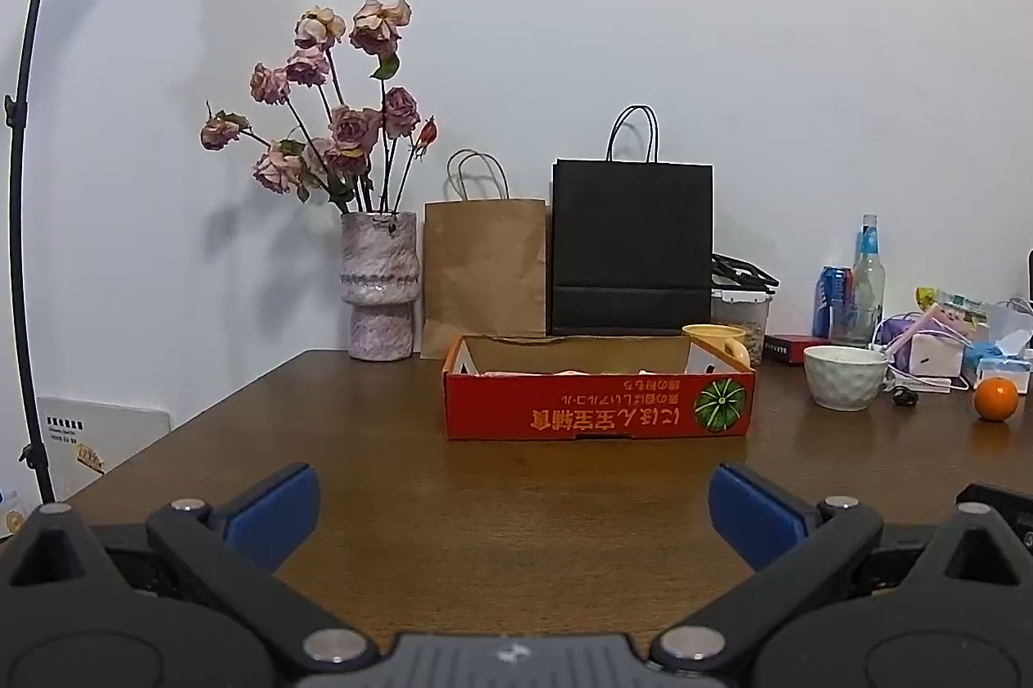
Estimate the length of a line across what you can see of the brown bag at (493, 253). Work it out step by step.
True span ≈ 21.0 cm
Edge pixels: (423, 253), (546, 254)
Span in the image = √((546 − 423)² + (254 − 253)²) = 123 px
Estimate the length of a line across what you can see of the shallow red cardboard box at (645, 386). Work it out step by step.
True span ≈ 32.5 cm
Edge pixels: (444, 388), (754, 386)
Span in the image = √((754 − 444)² + (388 − 386)²) = 310 px
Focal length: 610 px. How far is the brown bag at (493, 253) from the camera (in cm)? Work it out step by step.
Depth = focal length × true span / span in the image = 610 × 21.0 / 123 = 104.1 cm
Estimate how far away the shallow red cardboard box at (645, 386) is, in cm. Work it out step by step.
Depth = focal length × true span / span in the image = 610 × 32.5 / 310 = 64.0 cm
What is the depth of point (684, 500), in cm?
47.8
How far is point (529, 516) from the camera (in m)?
0.454
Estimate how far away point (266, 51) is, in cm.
101.8
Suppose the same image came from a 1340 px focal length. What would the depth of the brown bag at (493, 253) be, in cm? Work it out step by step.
Depth = focal length × true span / span in the image = 1340 × 21.0 / 123 = 228.8 cm
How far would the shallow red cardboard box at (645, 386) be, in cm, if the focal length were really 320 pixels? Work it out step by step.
Depth = focal length × true span / span in the image = 320 × 32.5 / 310 = 33.5 cm
